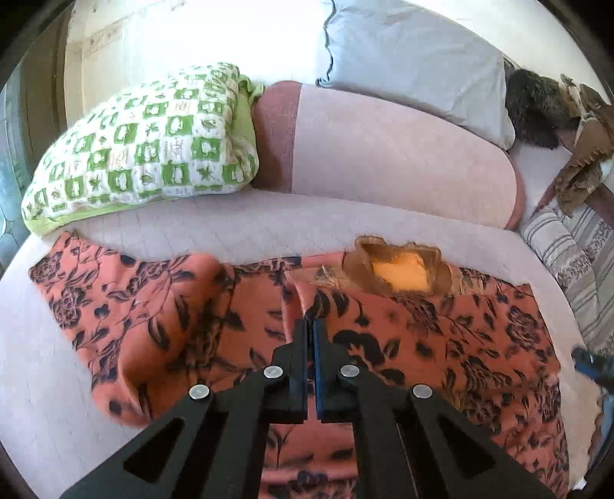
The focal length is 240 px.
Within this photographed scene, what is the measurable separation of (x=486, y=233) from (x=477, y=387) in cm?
41.6

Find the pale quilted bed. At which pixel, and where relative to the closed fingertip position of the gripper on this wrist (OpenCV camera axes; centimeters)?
[230,227], offset (-10.6, -8.5, 18.7)

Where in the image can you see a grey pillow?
[415,58]

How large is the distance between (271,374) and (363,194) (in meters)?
0.439

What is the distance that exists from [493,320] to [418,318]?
0.429 ft

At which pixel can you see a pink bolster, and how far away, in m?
(384, 154), 0.428 m

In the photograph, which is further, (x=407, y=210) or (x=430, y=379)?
(x=407, y=210)

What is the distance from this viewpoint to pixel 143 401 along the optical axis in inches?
4.13

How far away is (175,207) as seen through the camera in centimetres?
33.5

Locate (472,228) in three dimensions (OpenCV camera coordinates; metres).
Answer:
(0.382, -0.079, 0.438)

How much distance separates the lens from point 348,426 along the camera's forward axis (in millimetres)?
148

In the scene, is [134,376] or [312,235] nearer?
[134,376]

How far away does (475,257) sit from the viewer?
1.167 feet

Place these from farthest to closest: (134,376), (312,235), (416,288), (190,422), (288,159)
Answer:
(288,159) > (312,235) > (416,288) > (134,376) > (190,422)

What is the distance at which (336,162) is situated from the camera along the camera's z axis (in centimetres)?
43.3

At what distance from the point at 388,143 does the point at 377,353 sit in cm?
41.9

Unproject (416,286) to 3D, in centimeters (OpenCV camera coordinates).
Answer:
(13.1, 2.9, 25.7)

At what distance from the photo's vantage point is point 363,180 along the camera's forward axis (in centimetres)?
44.6

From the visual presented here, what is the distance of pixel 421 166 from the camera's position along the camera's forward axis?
0.435m

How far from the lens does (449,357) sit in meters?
0.194
